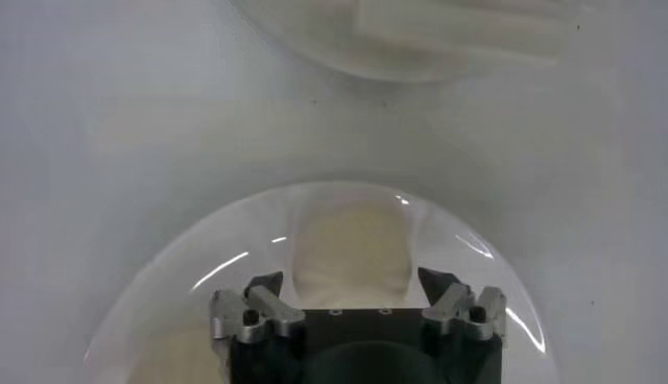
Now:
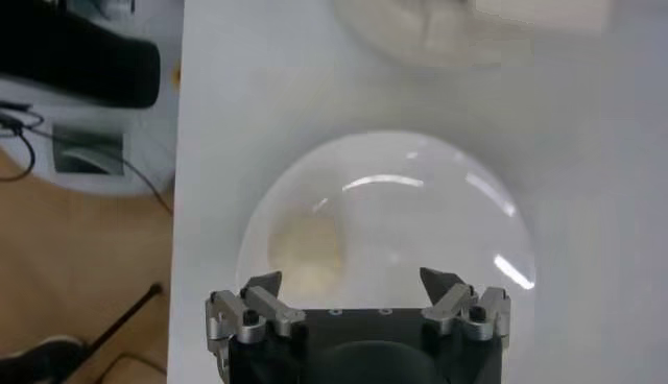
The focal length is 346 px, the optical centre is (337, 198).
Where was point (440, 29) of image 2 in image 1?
[393, 26]
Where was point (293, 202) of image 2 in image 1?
[172, 306]
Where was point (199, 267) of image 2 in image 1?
out of view
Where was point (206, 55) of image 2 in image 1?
[25, 71]
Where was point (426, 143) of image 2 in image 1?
[380, 197]
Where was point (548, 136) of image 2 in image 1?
[553, 172]
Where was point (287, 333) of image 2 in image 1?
on the gripper
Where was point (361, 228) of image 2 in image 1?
hidden
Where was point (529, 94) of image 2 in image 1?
[523, 114]
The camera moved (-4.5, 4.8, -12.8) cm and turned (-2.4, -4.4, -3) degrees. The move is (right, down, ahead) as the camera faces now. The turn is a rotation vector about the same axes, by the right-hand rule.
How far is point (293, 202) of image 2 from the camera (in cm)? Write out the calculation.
Match in image 1: (172, 306)
Lens distortion: small
Corrected for the turn = (172, 306) rotated by (2.4, 4.4, 3) degrees = (200, 279)
Disparity in x = 200 - 293 = -93 px
Pixels from centre = 200 - 337 = -137 px
Depth = (focal length * move right - pixels from centre * move ahead) / disparity = (346 * (-4.5) - (-137) * (-12.8)) / (-93) = (-1557 - 1753.6) / (-93) = -3310.6 / (-93) = 35.6 cm
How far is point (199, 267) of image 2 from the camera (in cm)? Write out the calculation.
Match in image 1: out of view, so can't triangulate
Estimated depth: about 36.4 cm
